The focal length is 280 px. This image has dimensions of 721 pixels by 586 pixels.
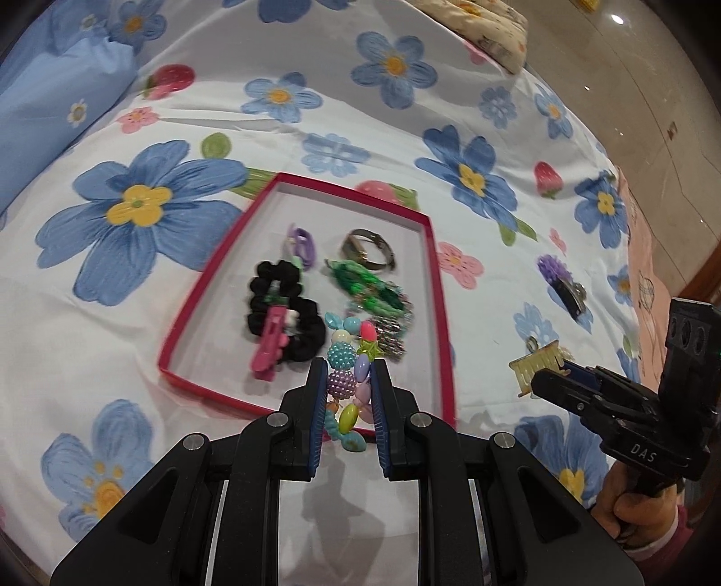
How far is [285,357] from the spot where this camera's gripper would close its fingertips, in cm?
7.9

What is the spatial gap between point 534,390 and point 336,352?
5.31 inches

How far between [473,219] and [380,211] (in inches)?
7.27

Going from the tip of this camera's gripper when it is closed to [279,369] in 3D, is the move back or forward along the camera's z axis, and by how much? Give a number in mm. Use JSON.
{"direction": "forward", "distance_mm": 69}

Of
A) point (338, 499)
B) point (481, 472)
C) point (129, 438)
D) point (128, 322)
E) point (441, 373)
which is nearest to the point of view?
point (481, 472)

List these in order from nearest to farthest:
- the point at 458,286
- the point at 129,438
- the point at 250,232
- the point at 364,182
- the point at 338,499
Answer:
1. the point at 129,438
2. the point at 338,499
3. the point at 250,232
4. the point at 458,286
5. the point at 364,182

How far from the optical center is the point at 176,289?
8.00 inches

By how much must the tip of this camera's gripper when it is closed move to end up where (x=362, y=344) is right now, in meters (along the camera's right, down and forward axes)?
(0.007, -0.012, 0.002)

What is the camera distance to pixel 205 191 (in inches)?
11.12

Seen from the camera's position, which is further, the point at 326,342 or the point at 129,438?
the point at 326,342

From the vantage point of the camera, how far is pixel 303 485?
14.6 centimetres

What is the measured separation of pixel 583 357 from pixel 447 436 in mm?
451

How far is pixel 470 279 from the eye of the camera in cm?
34.1

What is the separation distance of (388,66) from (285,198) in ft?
1.155

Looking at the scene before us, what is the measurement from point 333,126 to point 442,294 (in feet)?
1.194

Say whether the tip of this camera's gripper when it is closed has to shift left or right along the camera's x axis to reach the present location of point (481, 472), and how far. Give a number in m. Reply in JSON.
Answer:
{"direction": "right", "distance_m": 0.040}

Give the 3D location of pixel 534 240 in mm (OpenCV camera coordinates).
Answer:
(402, -122, 493)

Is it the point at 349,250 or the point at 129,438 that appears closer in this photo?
the point at 129,438

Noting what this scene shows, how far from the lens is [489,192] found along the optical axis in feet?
1.762

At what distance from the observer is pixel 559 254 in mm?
533

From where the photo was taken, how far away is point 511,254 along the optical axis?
1.365 ft

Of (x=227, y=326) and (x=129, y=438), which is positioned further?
(x=227, y=326)

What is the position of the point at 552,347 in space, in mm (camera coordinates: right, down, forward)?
(144, 36, 154)

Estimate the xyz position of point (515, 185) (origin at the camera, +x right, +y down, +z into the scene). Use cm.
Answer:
(42.8, -28.4, 57.4)

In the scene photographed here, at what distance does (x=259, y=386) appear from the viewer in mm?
187

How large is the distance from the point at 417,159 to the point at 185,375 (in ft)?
1.702

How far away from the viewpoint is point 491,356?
267 mm
